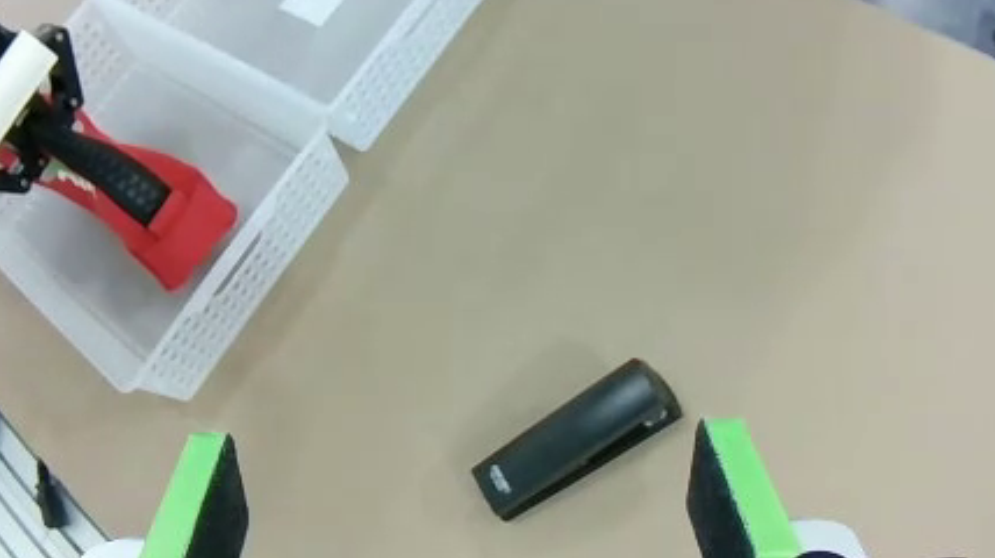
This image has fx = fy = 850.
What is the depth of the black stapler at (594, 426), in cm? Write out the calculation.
Physical size ~ 11.5 cm
Edges: (484, 494), (666, 382)
Size in the image = sqrt((666 - 484)**2 + (494 - 382)**2) = 214 px
Distance = focal length * physical size / size in the image = 850 * 11.5 / 214 = 45.7 cm
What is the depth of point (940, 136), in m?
0.491
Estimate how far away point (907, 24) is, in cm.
53.0
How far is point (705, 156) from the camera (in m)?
0.530
